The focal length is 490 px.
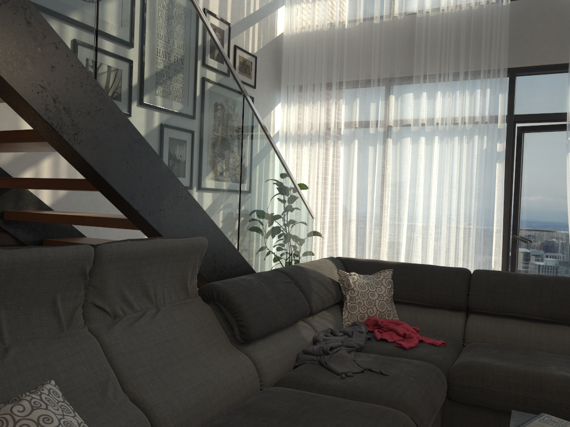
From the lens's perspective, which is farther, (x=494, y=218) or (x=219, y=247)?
(x=494, y=218)

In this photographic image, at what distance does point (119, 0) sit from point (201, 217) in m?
1.01

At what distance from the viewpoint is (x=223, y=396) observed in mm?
1866

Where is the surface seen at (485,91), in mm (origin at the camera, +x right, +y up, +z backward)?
(1839, 1123, -4537)

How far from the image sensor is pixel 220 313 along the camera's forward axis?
2.23m

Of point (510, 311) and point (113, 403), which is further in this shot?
point (510, 311)

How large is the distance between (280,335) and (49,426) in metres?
1.37

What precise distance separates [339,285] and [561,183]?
276 centimetres

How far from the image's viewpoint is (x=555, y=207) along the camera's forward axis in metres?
4.65

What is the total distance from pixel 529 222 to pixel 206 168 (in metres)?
3.60

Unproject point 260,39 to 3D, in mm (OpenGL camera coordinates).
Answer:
(-254, 1827, -5186)

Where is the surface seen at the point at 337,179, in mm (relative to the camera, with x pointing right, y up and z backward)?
(557, 367, -5286)

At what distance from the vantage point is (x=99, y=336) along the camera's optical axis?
5.49 ft

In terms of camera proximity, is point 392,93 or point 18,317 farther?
point 392,93

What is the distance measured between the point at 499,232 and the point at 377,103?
1767 millimetres

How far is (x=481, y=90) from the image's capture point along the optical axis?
4544 millimetres

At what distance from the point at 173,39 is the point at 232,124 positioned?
0.59m

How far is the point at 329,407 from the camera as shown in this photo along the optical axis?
1.80 metres

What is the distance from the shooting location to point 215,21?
4.44m

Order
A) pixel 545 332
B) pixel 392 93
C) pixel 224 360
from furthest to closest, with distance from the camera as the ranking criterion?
pixel 392 93 → pixel 545 332 → pixel 224 360

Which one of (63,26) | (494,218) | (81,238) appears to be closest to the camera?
(63,26)

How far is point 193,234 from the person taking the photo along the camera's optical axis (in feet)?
7.77

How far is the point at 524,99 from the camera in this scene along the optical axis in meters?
4.65
